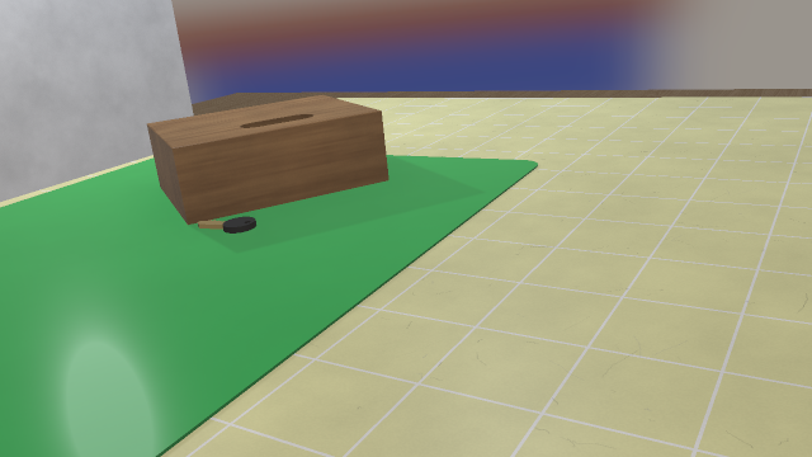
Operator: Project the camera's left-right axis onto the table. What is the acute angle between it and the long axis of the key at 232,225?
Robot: 28 deg
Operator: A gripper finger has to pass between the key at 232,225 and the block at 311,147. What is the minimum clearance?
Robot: 0.008 meters
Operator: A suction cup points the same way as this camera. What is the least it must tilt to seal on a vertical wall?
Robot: 19 deg
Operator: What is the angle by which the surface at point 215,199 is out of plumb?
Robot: 0 deg
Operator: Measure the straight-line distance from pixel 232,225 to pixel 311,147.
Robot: 0.077 meters
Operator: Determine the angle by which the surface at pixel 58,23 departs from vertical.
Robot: 0 deg
